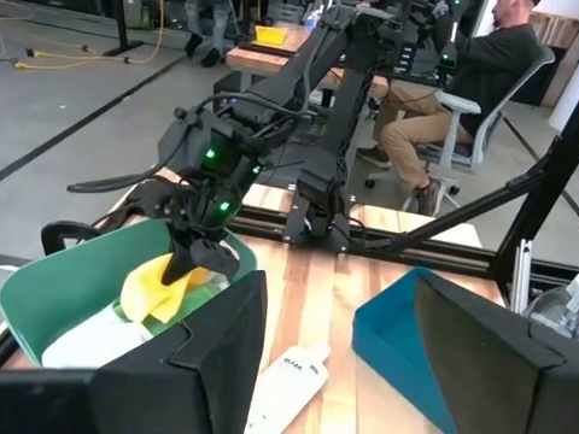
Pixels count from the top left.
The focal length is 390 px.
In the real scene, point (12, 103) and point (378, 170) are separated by 2.80 meters, point to point.
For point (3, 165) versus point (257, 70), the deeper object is point (3, 165).
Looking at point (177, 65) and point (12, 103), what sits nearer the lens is point (12, 103).
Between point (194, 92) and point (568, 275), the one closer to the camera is point (568, 275).
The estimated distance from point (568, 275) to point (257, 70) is 1.59 meters.
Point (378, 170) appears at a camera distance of 2.79 meters.
